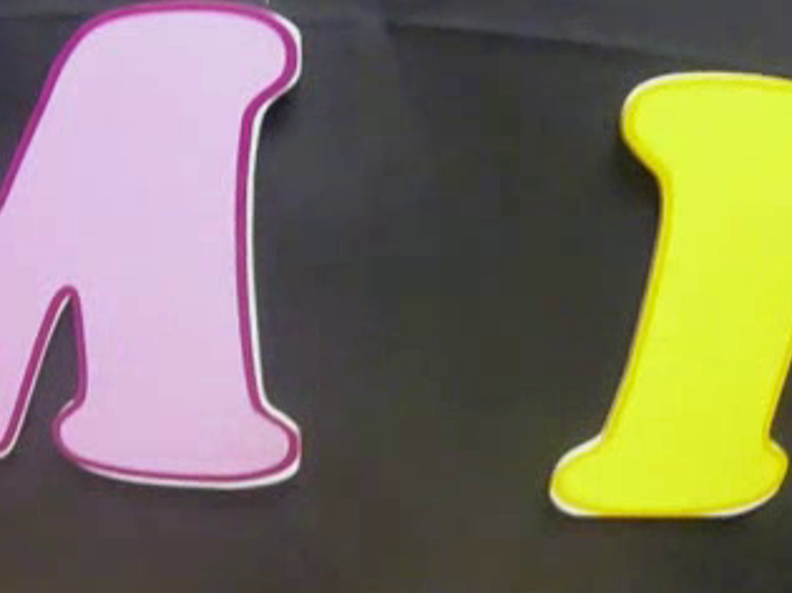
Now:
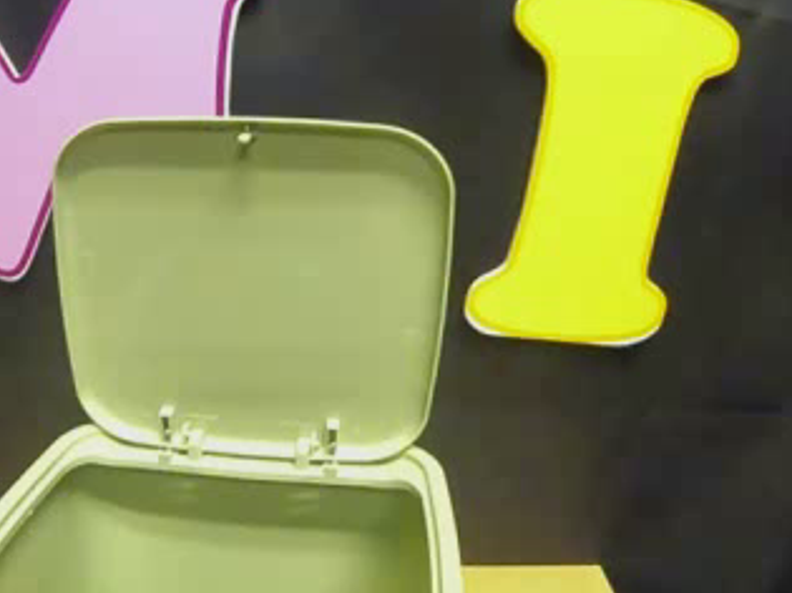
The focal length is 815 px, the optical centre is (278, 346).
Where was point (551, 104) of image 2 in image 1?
[666, 237]
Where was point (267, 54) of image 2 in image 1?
[300, 179]
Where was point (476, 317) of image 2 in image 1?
[563, 497]
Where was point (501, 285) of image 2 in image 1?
[596, 459]
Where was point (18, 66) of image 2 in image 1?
out of view
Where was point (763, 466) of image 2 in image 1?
out of view
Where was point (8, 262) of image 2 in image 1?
out of view
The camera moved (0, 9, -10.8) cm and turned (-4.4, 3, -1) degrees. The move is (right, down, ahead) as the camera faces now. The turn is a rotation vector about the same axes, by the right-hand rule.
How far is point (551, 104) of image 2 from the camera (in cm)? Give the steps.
In image 1: (666, 237)
Lens distortion: too large to triangulate
Estimated depth ≈ 49.5 cm
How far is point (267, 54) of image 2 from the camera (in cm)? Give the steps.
In image 1: (300, 179)
Lens distortion: too large to triangulate
Estimated depth ≈ 49.9 cm
